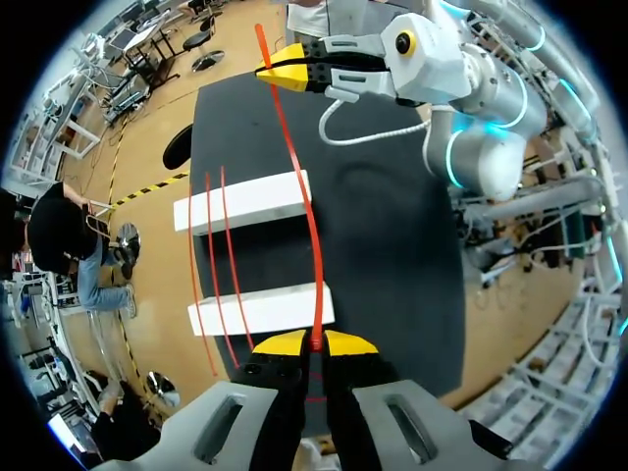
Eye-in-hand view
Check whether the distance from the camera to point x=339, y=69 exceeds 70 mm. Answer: Yes
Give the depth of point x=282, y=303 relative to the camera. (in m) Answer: 0.347
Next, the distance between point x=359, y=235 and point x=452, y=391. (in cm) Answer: 63.2
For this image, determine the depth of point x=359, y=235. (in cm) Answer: 47.6
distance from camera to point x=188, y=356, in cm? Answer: 115.8
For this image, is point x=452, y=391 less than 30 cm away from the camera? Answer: No
